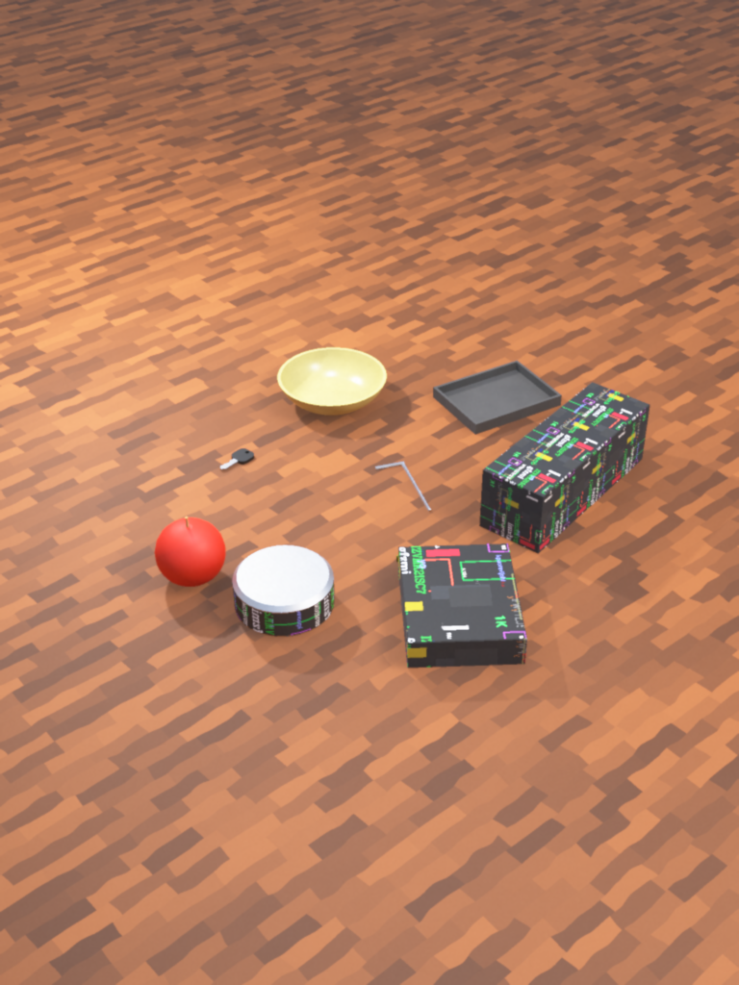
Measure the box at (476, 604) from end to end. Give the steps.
True size ≈ 9.7 cm
Endpoints: (401, 607), (520, 603)
Apparent size = √((520 - 401)² + (607 - 603)²) = 119 px
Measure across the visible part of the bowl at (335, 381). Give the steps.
True size ≈ 11.0 cm
Endpoints: (278, 381), (385, 381)
Apparent size = 385 - 278 = 107 px
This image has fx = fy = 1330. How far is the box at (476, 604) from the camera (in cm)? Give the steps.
Distance = focal length · true size / apparent size = 1330 · 9.7 / 119 = 108.4 cm
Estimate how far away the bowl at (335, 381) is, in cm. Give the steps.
Distance = focal length · true size / apparent size = 1330 · 11.0 / 107 = 136.7 cm
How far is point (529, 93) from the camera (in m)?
2.09
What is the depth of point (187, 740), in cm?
101.6
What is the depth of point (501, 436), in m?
1.34
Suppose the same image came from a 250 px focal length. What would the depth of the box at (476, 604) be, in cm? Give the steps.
Distance = focal length · true size / apparent size = 250 · 9.7 / 119 = 20.4 cm
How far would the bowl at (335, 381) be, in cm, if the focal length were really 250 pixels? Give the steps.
Distance = focal length · true size / apparent size = 250 · 11.0 / 107 = 25.7 cm
